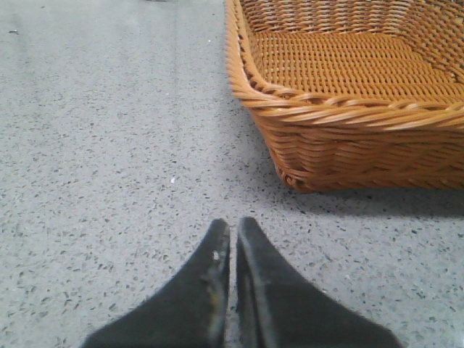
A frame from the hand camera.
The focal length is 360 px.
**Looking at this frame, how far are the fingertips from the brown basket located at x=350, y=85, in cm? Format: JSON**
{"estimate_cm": 23.9}

